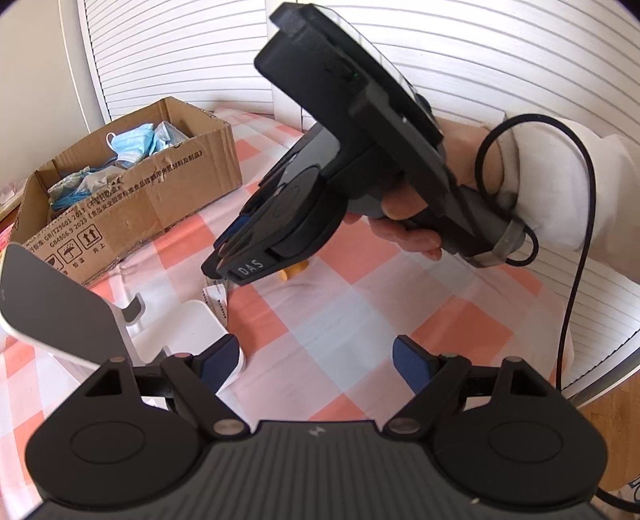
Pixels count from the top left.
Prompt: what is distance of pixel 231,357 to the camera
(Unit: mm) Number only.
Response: 129

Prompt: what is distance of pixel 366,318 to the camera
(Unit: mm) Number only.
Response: 201

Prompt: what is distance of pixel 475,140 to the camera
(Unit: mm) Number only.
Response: 134

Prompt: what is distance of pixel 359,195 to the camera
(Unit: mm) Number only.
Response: 123

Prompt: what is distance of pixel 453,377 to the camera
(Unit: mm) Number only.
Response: 80

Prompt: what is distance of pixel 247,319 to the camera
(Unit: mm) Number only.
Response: 206

